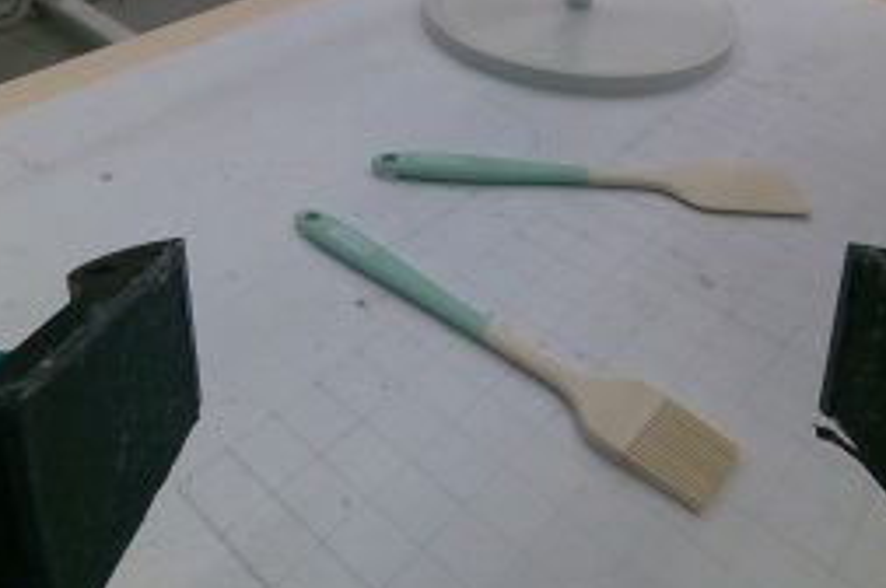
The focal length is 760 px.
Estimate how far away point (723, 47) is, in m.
0.467
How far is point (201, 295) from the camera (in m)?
0.310
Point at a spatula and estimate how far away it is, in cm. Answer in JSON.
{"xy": [639, 425], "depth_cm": 25.6}
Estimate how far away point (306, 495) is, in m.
0.242
